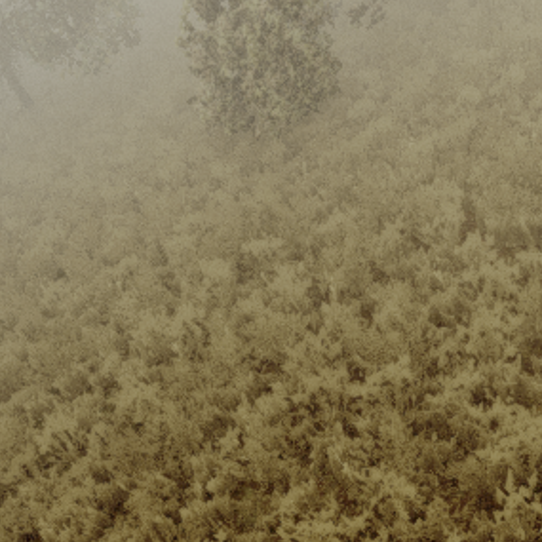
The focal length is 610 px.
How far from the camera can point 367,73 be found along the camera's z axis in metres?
12.8

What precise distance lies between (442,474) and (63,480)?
3.74 metres

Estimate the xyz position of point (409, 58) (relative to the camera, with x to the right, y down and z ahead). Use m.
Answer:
(2.58, -3.87, 12.65)

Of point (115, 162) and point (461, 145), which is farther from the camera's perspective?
point (115, 162)

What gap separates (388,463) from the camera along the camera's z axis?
4.86 metres

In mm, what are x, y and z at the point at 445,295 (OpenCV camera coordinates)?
(1758, 303, 6350)

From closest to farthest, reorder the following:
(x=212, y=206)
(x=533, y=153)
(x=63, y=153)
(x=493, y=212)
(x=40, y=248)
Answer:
(x=493, y=212), (x=533, y=153), (x=212, y=206), (x=40, y=248), (x=63, y=153)

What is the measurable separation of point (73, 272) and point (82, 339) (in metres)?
1.76

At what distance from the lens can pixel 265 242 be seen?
27.4ft

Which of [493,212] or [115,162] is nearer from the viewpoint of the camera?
[493,212]

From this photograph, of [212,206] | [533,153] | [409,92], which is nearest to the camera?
[533,153]

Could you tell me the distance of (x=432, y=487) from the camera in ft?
15.9

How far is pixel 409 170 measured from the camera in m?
9.09

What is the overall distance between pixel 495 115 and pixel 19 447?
26.6 feet

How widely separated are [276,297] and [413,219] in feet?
6.63

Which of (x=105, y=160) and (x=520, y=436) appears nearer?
(x=520, y=436)

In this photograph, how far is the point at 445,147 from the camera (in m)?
9.03

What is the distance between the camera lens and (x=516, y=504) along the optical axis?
414 centimetres

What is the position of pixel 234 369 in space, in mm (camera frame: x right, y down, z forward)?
(-408, 1121, 6613)

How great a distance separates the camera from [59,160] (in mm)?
16730

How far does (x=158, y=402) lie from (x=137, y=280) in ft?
8.54

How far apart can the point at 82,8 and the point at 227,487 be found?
1806 centimetres

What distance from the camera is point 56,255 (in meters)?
11.7
